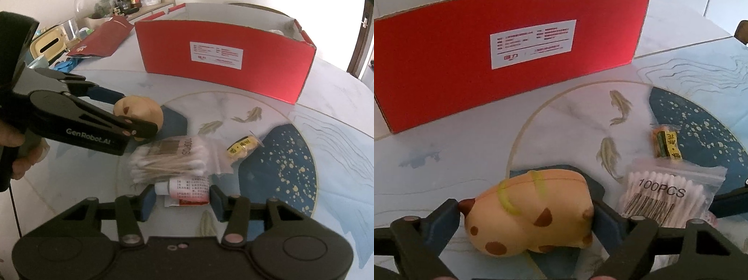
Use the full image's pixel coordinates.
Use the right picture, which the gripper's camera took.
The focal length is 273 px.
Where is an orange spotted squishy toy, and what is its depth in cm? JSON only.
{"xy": [527, 223], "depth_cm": 13.0}
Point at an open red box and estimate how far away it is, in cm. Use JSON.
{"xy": [454, 71], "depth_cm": 20.7}
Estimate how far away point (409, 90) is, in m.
0.198
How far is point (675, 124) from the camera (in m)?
0.236
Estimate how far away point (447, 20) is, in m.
0.170
